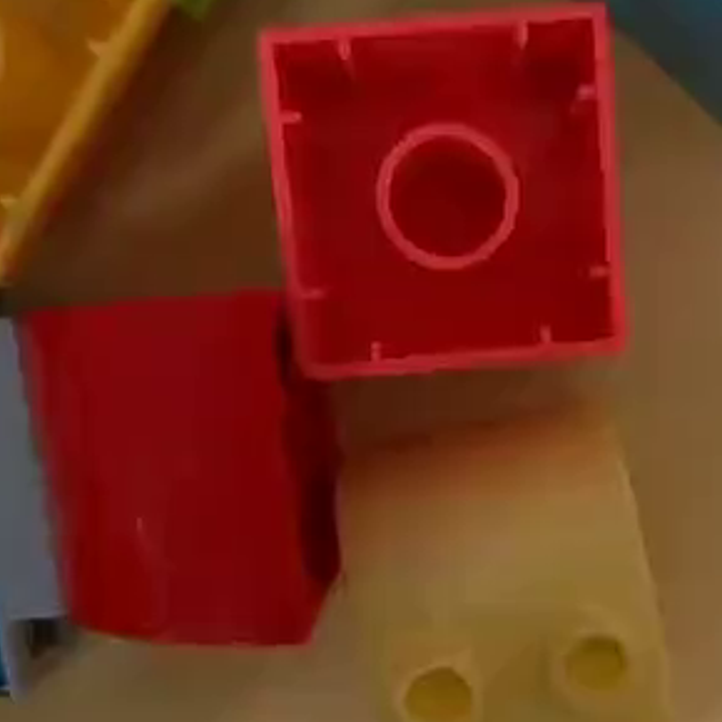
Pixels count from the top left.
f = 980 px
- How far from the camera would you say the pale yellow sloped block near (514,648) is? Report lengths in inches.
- 4.0 inches
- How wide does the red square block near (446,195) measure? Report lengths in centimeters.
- 3.2 centimeters
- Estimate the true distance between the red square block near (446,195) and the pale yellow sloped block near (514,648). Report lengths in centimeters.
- 4.6 centimeters
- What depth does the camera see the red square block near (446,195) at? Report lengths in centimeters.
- 9.6 centimeters
